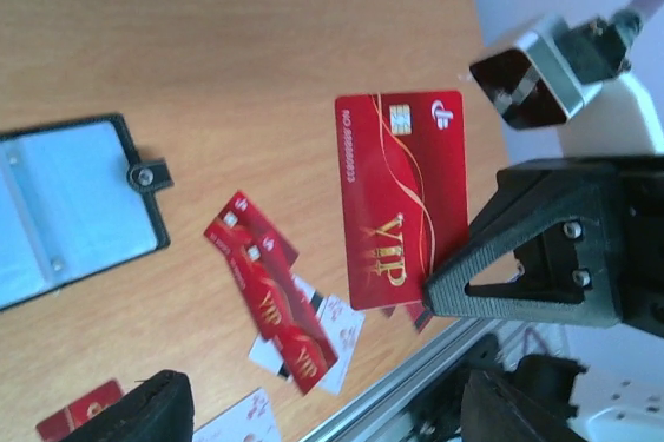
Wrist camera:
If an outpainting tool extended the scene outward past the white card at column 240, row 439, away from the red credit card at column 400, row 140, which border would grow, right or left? left
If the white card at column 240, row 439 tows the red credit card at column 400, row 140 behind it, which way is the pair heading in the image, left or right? left
